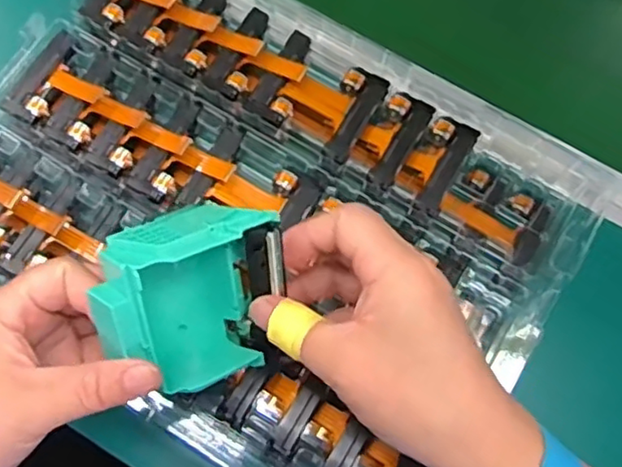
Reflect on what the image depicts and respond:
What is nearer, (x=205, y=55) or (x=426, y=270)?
(x=426, y=270)

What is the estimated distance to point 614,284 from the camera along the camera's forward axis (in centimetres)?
55.9

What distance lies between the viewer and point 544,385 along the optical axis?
59.7cm

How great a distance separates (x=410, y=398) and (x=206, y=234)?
105 mm

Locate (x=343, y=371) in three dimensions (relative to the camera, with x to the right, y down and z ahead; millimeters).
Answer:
(12, 54, 243)

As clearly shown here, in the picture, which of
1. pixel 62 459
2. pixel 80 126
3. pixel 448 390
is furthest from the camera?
pixel 62 459

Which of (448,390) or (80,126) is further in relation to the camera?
(80,126)

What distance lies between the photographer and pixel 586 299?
578 mm

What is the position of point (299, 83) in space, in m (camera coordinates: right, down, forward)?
(-0.008, -0.098, 0.411)

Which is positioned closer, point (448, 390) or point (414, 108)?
point (448, 390)

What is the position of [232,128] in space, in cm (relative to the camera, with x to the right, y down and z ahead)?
(-5.0, -6.7, 39.5)

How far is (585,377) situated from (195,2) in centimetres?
45.6

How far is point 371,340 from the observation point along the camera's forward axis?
24.2cm

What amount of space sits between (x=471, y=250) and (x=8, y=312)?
0.27 metres

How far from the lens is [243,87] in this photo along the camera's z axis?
1.341 ft

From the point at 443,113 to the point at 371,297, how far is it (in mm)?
207

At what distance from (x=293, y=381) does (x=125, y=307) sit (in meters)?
0.14

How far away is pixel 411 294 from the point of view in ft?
0.80

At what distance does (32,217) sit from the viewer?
1.206 feet

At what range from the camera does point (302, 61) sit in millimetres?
420

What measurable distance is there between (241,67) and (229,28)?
32 millimetres

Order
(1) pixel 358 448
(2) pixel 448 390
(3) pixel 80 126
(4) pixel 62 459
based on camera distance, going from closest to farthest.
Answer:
(2) pixel 448 390 → (1) pixel 358 448 → (3) pixel 80 126 → (4) pixel 62 459

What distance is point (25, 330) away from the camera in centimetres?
26.0
